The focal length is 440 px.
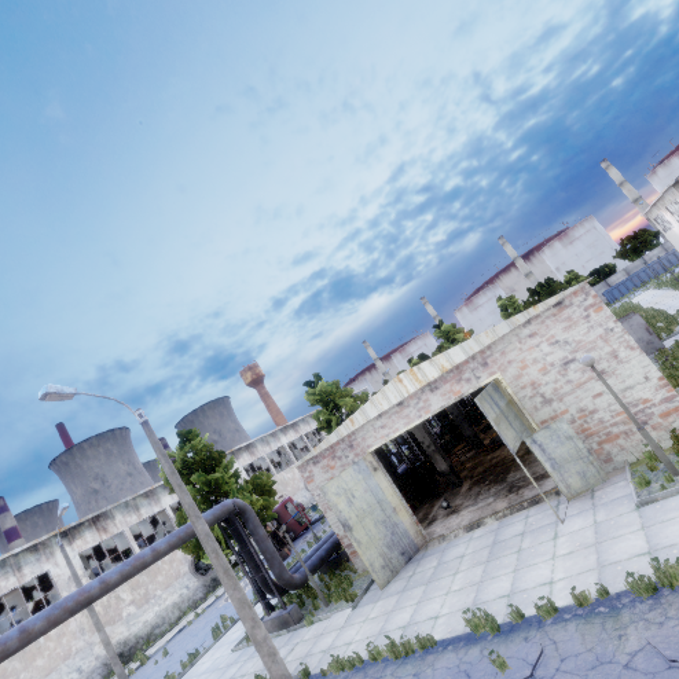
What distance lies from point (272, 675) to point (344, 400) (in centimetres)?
2113

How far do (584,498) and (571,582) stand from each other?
4.03 metres

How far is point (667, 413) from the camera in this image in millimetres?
12751

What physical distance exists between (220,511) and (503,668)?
11579 mm

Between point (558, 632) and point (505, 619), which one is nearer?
point (558, 632)

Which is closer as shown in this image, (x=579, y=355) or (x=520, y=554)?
(x=520, y=554)

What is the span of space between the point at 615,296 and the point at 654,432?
68.0m

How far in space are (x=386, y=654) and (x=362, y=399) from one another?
71.8 ft

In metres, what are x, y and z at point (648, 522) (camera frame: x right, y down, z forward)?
(6.59, 4.01, 9.82)

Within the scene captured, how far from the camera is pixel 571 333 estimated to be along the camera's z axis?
536 inches

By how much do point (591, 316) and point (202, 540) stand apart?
12872mm

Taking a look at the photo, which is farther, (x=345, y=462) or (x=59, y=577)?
(x=59, y=577)

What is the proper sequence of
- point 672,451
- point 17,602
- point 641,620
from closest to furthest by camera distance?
point 641,620, point 672,451, point 17,602

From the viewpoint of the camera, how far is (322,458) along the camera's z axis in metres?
17.9

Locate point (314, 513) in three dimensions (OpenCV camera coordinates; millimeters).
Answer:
(-2779, 18272, 44585)

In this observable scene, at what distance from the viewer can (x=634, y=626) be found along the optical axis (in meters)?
7.23

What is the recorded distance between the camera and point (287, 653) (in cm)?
1380

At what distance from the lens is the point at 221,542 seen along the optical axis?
17.5m

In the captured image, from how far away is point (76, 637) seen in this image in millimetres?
25742

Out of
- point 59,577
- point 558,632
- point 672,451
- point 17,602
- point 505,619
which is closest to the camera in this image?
point 558,632

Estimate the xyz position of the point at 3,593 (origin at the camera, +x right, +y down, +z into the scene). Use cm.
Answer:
(-2051, 1555, 2436)

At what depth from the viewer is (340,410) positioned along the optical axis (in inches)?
1218

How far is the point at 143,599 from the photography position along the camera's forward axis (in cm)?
2995
